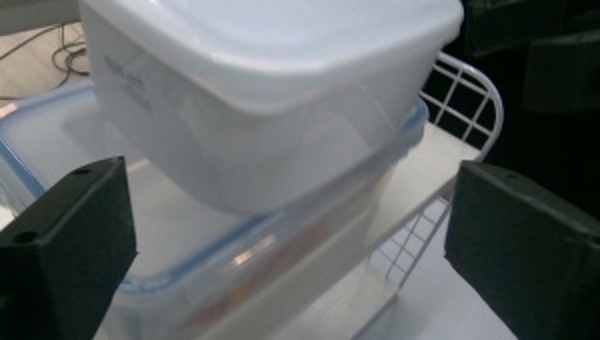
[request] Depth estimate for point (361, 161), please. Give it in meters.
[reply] Its depth is about 0.212 meters.
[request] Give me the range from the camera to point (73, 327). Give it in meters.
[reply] Estimated at 0.074 meters.
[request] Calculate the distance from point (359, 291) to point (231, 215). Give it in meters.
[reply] My estimate is 0.316 meters.
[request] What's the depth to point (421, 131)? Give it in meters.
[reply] It's roughly 0.242 meters from the lens.
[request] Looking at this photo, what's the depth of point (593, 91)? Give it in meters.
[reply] Point (593, 91) sits about 0.158 meters away.
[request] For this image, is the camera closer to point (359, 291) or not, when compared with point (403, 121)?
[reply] nope
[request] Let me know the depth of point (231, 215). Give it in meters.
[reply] It's about 0.169 meters away.
